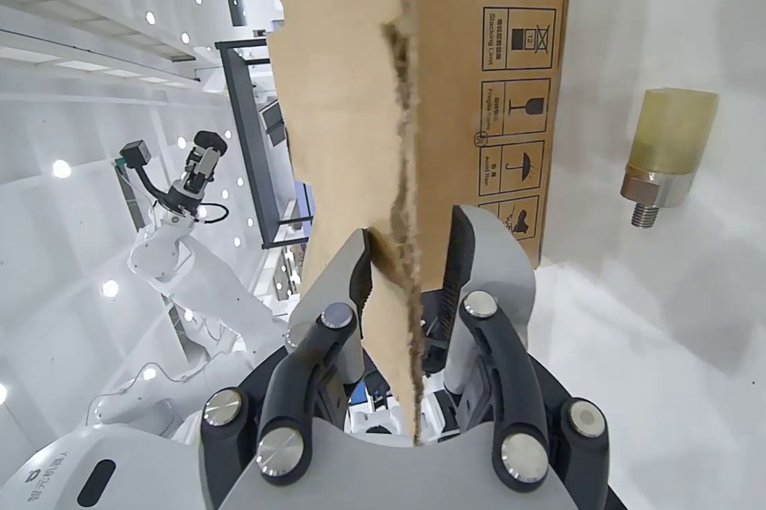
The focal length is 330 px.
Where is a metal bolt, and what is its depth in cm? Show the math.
Location: (670, 145)
Opposite edges: (631, 148), (698, 166)
Apparent span = √((698 − 631)² + (166 − 148)²) = 69 px
Actual span ≈ 2.6 cm
Distance = focal length × actual span / apparent span = 330 × 2.6 / 69 = 12.4 cm
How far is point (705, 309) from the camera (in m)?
0.131
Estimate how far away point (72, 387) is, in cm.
336.6
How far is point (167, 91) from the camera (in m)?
5.203
